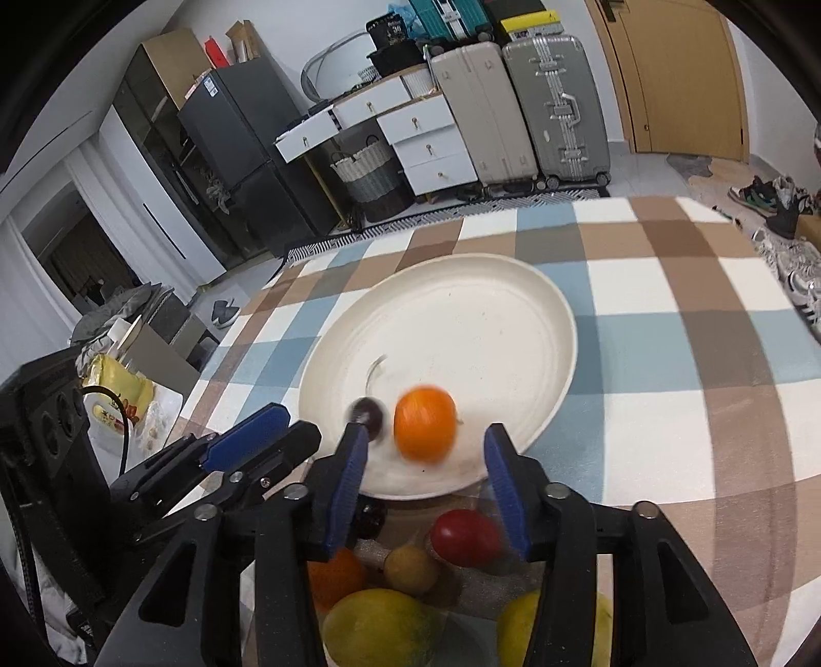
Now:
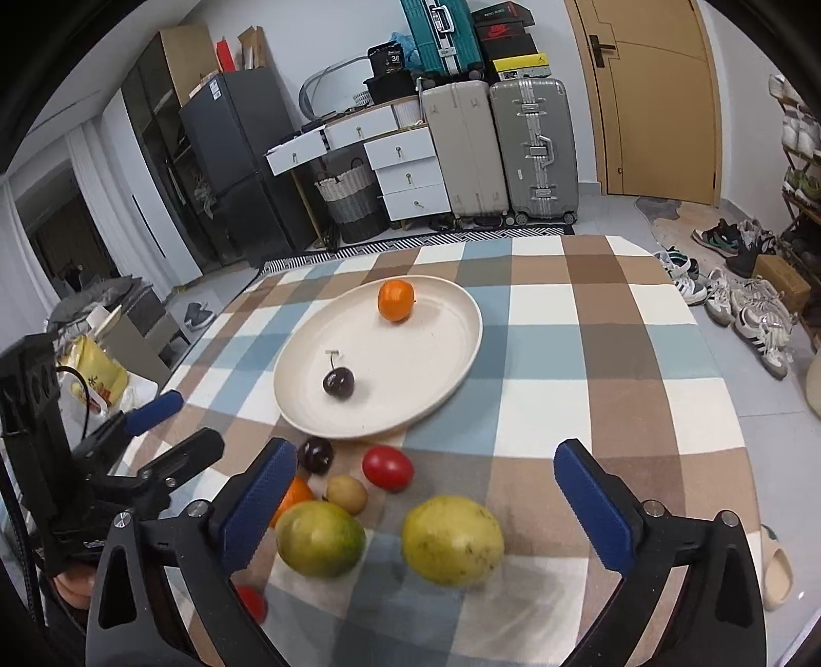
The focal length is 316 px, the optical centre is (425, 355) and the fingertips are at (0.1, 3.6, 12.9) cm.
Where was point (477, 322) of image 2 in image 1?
[565, 314]
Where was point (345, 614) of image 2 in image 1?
out of view
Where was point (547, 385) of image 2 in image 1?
[659, 399]
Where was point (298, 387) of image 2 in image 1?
[330, 412]
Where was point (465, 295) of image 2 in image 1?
[536, 276]
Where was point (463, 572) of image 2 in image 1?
out of view
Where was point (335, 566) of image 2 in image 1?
out of view
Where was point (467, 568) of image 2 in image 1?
out of view
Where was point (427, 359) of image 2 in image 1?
[500, 368]
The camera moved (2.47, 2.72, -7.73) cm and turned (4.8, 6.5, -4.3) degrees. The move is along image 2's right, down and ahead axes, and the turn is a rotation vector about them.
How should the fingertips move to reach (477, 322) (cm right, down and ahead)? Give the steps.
Match in image 1: (565, 314)
Lens distortion: too large to triangulate
Estimated depth: about 28.1 cm
Right of the camera = (x - centre x) * depth / focal length = (477 - 425) * 28.1 / 316 = 4.6 cm
Down from the camera = (y - centre y) * depth / focal length = (322 - 355) * 28.1 / 316 = -2.9 cm
From the fingertips = (right, down, depth) - fingertips = (4.6, -2.9, 28.1) - (0.1, 3.6, 12.9) = (4.5, -6.5, 15.2) cm
Between the fingers? no
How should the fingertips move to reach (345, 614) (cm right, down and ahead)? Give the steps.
Match in image 1: out of view, so can't triangulate
Estimated depth: about 15.2 cm
Right of the camera: about -5.4 cm
Down from the camera: about 17.3 cm
From the fingertips = (right, down, depth) - fingertips = (-5.4, 17.3, 15.2) - (0.1, 3.6, 12.9) = (-5.5, 13.7, 2.3) cm
Between the fingers? no
